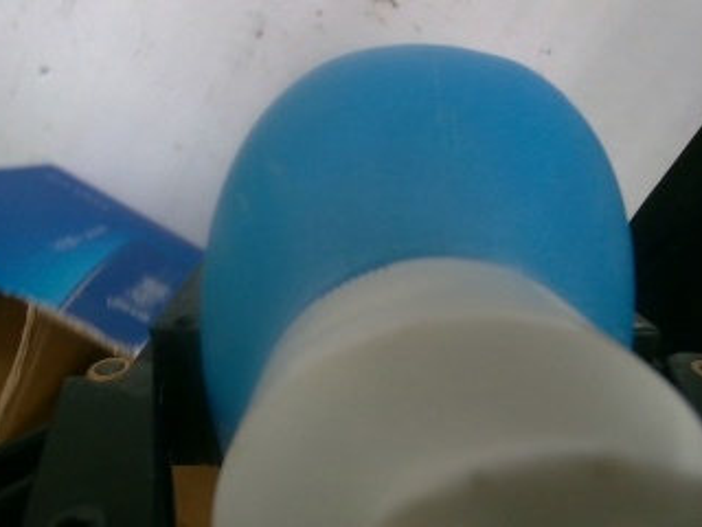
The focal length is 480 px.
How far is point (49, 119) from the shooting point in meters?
0.32

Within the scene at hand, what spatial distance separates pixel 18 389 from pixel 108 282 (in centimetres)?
6.2

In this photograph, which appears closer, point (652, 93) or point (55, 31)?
point (55, 31)

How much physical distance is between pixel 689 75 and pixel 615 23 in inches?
2.51

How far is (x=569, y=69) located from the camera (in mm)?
322

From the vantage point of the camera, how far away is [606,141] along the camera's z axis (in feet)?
1.10

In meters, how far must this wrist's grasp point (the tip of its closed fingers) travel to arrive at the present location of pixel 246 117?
0.25

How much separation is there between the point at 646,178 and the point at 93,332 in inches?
14.30

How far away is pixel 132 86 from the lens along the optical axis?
1.038ft

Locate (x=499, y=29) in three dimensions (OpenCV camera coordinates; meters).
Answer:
(0.097, -0.153, 0.314)

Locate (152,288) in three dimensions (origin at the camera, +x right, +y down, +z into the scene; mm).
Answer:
(-109, 14, 255)

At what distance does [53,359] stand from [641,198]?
391mm

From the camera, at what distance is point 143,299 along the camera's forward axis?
24.0cm

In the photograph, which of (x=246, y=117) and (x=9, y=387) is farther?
(x=246, y=117)

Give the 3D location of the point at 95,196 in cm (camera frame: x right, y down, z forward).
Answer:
(-17.7, -4.6, 31.9)

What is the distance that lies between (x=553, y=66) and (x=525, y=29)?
0.03 metres

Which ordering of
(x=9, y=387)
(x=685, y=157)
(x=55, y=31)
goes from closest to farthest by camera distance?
(x=9, y=387) → (x=55, y=31) → (x=685, y=157)

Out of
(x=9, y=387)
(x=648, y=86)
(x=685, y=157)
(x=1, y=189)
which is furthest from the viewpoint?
(x=685, y=157)

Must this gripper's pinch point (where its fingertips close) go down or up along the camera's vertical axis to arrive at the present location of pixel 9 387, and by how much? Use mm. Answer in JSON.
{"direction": "down", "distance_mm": 48}

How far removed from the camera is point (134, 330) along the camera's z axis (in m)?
0.21

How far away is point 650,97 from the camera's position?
1.081 ft

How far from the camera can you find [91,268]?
237mm

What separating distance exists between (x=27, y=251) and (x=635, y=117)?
1.243 ft

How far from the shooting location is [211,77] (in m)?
0.32

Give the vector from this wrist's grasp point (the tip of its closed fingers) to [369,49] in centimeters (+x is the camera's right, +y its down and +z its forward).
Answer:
(0.7, -14.8, 20.2)

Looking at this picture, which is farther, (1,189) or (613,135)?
(613,135)

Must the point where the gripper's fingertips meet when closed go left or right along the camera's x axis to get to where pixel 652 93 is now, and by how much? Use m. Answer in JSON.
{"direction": "right", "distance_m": 0.198}
